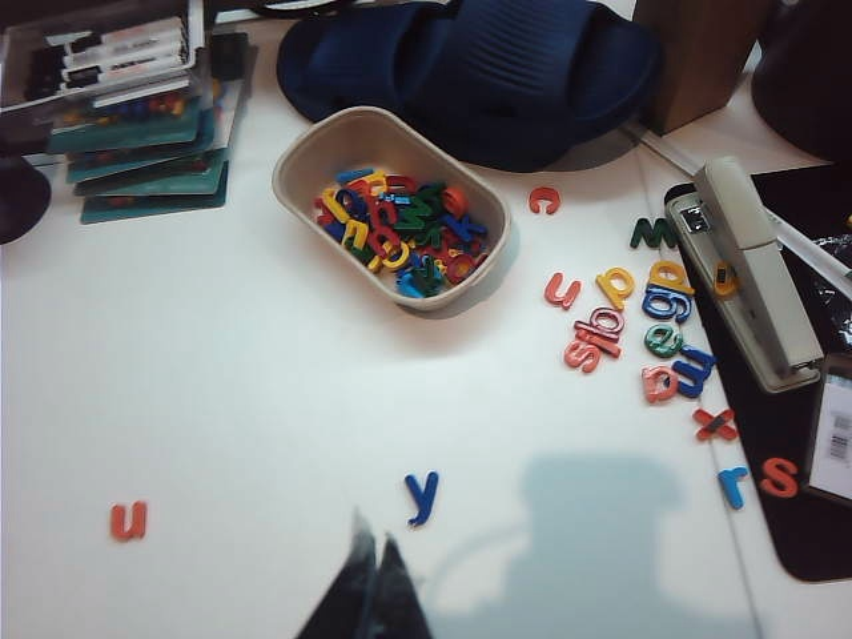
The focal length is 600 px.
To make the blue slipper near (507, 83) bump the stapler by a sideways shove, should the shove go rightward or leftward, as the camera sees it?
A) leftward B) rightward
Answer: B)
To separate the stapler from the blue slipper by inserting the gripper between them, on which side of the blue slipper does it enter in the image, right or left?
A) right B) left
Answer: A)
